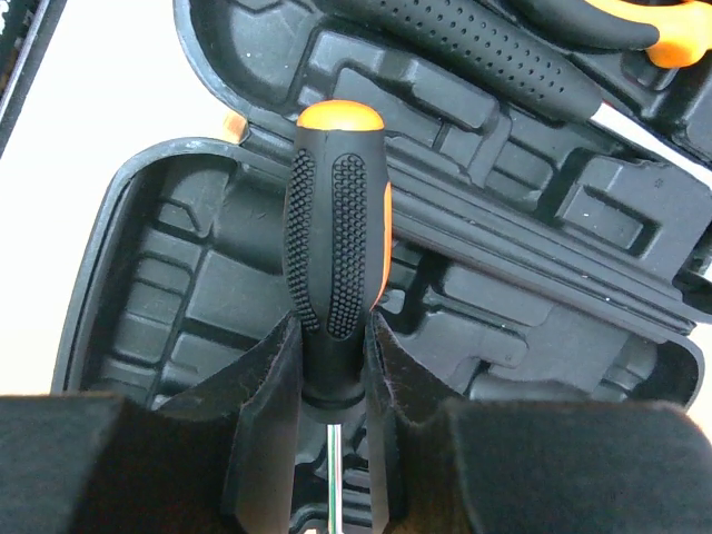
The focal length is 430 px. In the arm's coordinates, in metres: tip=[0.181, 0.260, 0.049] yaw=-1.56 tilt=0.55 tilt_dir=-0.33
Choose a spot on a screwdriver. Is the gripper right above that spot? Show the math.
Screwdriver: at (485, 49)
Where the gripper would land: (334, 321)
Error right in the picture ~ 0.052 m
Error up in the picture ~ 0.087 m
Picture right, in the arm's axes = (cos(yaw), sin(yaw)) = (cos(-1.56), sin(-1.56)) = (0.011, -1.000)
Picture up, in the arm's axes = (-sin(yaw), cos(yaw)) = (1.000, 0.011)
Move = error right * picture right + error up * picture up = 0.052 * (0.011, -1.000) + 0.087 * (1.000, 0.011) = (0.088, -0.051) m
New position = tip + move = (0.181, 0.260) + (0.088, -0.051) = (0.269, 0.209) m
Distance to move = sqrt(0.088**2 + (-0.051)**2) = 0.102 m
Lined up (within 0.02 m)? 0.102 >= 0.02, so no
